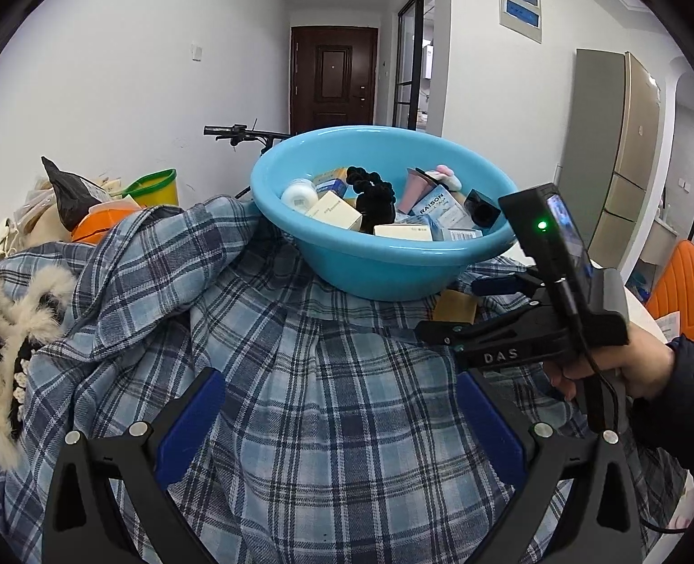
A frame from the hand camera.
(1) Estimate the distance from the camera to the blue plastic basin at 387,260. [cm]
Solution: Roughly 18.7 centimeters.
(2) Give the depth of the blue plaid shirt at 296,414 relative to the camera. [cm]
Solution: Estimated at 18.6 centimeters.
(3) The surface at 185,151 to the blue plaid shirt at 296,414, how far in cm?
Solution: The distance is about 124.0 centimeters.
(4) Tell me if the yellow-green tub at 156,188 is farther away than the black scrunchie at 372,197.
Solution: yes
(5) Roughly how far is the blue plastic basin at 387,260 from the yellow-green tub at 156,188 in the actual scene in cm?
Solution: Looks like 45.3 centimeters.
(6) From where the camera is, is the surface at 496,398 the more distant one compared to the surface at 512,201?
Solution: no
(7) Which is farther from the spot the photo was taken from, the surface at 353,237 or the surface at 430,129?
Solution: The surface at 430,129 is further.
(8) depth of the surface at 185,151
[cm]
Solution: The camera is 97.7 centimeters from the surface at 185,151.
